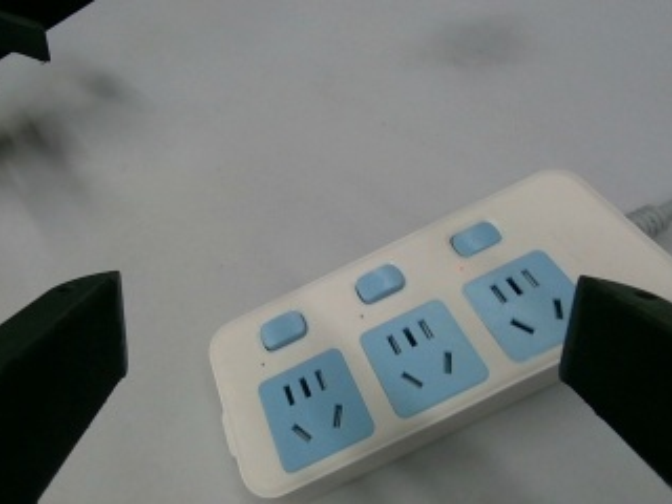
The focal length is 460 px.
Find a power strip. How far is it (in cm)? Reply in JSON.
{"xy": [412, 341], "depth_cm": 16.3}
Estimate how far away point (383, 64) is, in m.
0.299
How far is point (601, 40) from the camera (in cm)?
25.3
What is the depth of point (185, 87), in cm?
35.6
